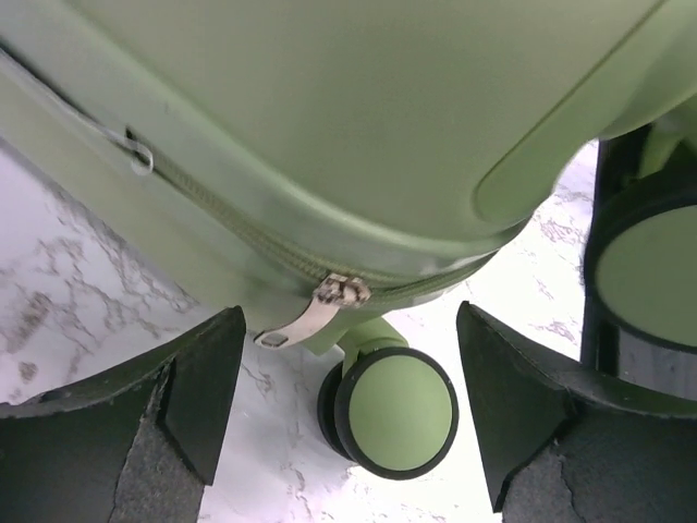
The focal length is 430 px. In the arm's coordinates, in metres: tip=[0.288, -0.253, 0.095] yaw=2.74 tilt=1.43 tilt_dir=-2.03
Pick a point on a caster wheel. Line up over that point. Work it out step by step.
Caster wheel: pixel (639, 260)
Where the gripper would land: (350, 316)
Offset right in the image ~ 0.043 m
Offset up in the image ~ -0.010 m, ignoring height (the point only appears above the landing spot because of the viewpoint)
Image right, in the arm's axes = (cos(yaw), sin(yaw)) = (cos(2.74), sin(2.74)) = (-0.920, 0.391)
Image up, in the arm's axes = (-sin(yaw), cos(yaw)) = (-0.391, -0.920)
Move = offset right * image right + offset up * image up = 0.043 * (-0.920, 0.391) + (-0.010) * (-0.391, -0.920) = (-0.036, 0.026) m
Target = tip + move = (0.288, -0.253) + (-0.036, 0.026) = (0.252, -0.227) m
Distance to move = sqrt((-0.036)**2 + 0.026**2) = 0.044 m
Lined up already (within 0.02 m)? 0.044 >= 0.02, so no
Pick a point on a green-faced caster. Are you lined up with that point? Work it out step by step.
Green-faced caster: pixel (390, 422)
Where the gripper would land: (350, 316)
Offset right in the image ~ 0.030 m
Offset up in the image ~ -0.029 m
Image right, in the arm's axes = (cos(yaw), sin(yaw)) = (cos(2.74), sin(2.74)) = (-0.920, 0.391)
Image up, in the arm's axes = (-sin(yaw), cos(yaw)) = (-0.391, -0.920)
Move = offset right * image right + offset up * image up = 0.030 * (-0.920, 0.391) + (-0.029) * (-0.391, -0.920) = (-0.016, 0.038) m
Target = tip + move = (0.288, -0.253) + (-0.016, 0.038) = (0.272, -0.215) m
Distance to move = sqrt((-0.016)**2 + 0.038**2) = 0.041 m
Lined up (within 0.02 m)? 0.041 >= 0.02, so no
